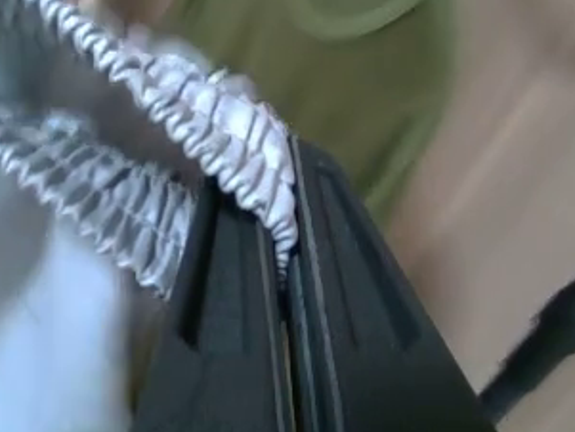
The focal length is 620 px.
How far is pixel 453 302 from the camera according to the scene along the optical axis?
0.666 m

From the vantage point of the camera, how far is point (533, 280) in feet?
2.082

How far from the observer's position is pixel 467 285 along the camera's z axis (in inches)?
25.66

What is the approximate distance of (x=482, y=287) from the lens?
65.0 centimetres

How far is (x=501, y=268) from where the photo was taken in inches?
24.97

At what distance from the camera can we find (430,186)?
0.621 metres
